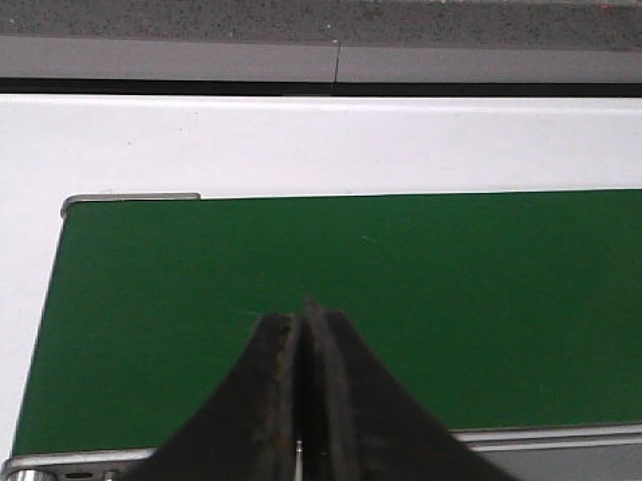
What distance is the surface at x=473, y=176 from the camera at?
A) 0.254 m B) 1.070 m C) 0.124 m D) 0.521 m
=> D) 0.521 m
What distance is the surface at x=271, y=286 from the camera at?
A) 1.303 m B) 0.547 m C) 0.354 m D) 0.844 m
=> C) 0.354 m
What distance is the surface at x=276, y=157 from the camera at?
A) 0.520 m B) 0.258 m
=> A) 0.520 m
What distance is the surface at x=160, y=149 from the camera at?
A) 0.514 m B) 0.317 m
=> A) 0.514 m
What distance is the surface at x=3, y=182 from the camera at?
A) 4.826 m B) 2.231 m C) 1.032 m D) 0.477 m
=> D) 0.477 m
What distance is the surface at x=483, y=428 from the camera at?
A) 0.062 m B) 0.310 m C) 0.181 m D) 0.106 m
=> B) 0.310 m
